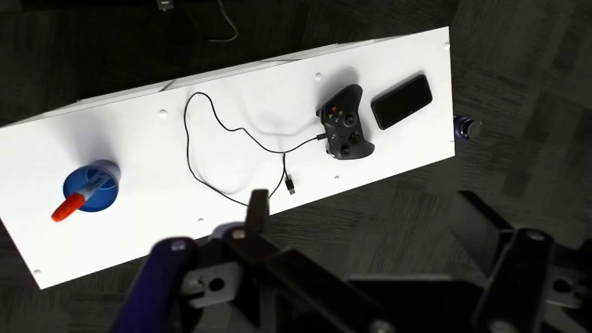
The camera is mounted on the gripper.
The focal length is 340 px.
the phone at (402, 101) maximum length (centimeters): 14
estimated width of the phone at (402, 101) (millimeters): 69
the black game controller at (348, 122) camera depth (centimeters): 66
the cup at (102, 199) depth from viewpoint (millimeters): 555
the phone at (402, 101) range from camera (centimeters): 74
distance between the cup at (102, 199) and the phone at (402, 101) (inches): 24
